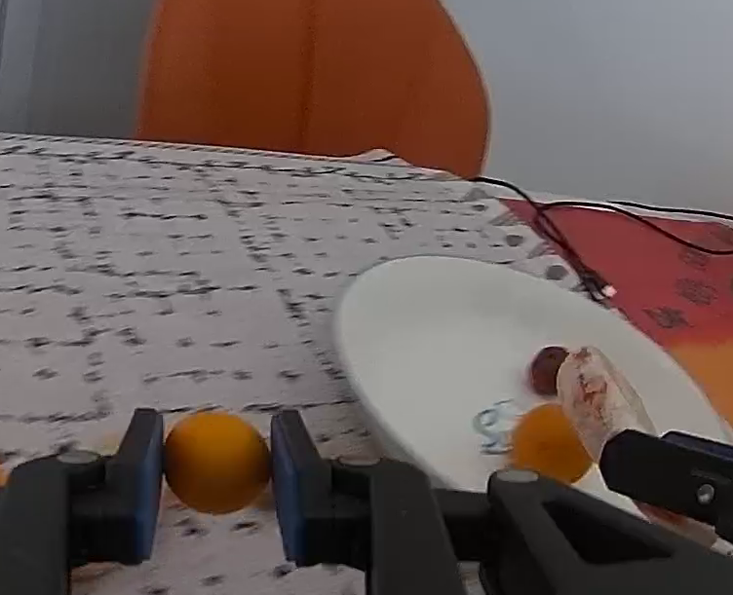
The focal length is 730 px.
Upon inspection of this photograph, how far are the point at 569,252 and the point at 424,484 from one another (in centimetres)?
48.0

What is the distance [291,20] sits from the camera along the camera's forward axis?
79.3cm

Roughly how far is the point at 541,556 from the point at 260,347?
267 mm

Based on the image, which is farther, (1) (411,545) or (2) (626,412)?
(2) (626,412)

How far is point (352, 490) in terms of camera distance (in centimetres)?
10.7

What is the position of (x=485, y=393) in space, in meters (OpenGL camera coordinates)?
(0.060, -0.048, -0.357)

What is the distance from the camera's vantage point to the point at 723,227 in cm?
83.7

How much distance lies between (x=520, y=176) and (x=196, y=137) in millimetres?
735

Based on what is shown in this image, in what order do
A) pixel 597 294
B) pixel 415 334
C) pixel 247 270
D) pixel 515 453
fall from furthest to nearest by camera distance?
pixel 597 294
pixel 247 270
pixel 415 334
pixel 515 453

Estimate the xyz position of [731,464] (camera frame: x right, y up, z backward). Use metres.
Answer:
(0.098, -0.044, -0.170)

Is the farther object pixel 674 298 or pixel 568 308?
pixel 674 298

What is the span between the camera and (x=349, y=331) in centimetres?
30.8

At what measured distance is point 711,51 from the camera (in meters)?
0.915

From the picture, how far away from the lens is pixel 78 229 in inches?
14.61

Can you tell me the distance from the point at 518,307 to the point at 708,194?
69.4cm

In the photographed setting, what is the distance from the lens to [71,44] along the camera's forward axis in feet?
4.940

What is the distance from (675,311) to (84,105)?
4.833 ft

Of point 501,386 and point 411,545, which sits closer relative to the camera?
point 411,545

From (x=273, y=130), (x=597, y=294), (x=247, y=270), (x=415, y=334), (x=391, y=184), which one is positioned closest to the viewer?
(x=415, y=334)

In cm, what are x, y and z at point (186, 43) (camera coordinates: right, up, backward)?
(-17.1, 24.9, -66.4)

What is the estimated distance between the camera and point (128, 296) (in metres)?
0.335

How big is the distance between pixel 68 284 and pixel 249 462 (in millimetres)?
229

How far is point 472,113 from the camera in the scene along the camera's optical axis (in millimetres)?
899
